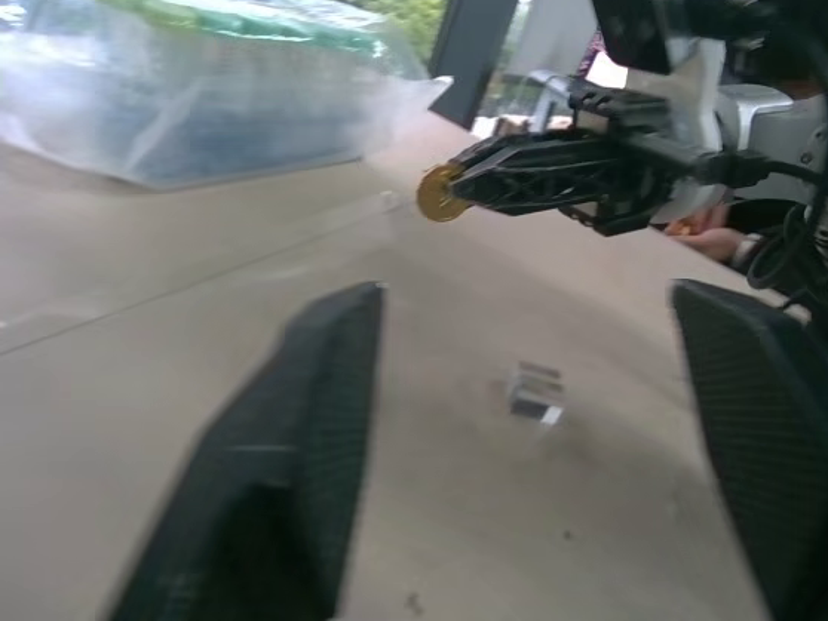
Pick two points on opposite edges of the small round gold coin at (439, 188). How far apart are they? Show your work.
Physical size ≈ 2.7 cm
Edge pixels: (433, 167), (449, 221)
Size in the image = √((449 − 433)² + (221 − 167)²) = 56 px
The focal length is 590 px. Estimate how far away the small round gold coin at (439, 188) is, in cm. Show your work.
Depth = focal length × physical size / size in the image = 590 × 2.7 / 56 = 28.4 cm
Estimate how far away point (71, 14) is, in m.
0.356
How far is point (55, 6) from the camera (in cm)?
35.7
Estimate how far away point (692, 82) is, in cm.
26.1
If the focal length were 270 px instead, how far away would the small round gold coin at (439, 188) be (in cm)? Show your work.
Depth = focal length × physical size / size in the image = 270 × 2.7 / 56 = 13.0 cm
